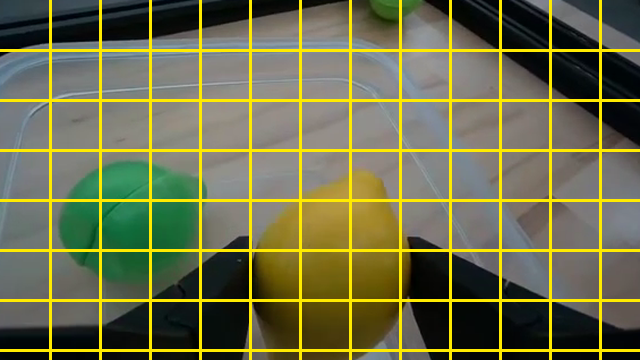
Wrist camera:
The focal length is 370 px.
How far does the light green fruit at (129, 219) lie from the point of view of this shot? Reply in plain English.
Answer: The camera is 0.12 m from the light green fruit at (129, 219).
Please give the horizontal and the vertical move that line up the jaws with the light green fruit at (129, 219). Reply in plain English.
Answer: 0.07 m left and 0.00 m up to line up with the light green fruit at (129, 219).
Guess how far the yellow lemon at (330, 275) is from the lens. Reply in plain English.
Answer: Around 0.08 m.
